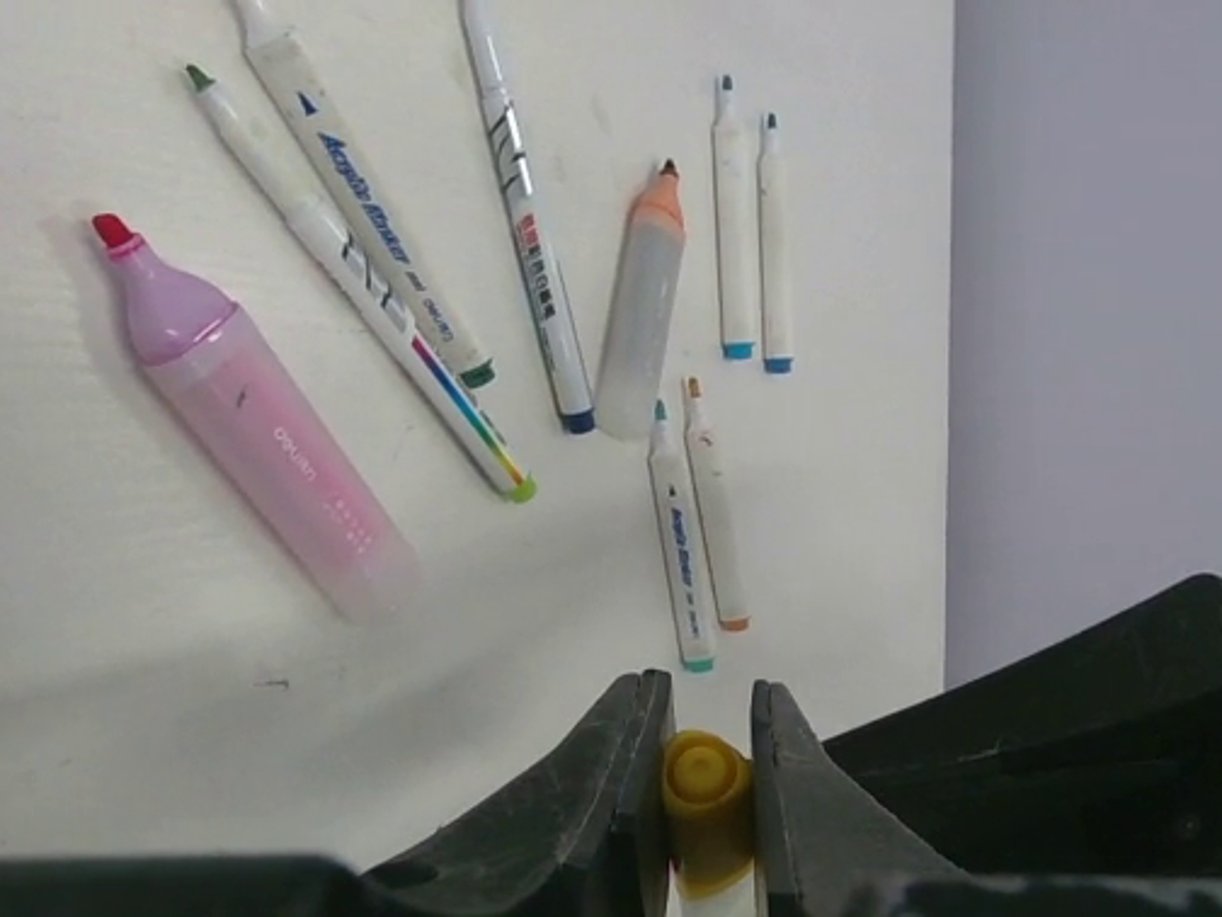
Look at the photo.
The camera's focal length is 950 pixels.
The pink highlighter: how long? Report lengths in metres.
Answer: 0.100
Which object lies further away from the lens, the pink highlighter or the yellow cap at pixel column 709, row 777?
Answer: pink highlighter
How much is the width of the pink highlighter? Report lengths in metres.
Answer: 0.022
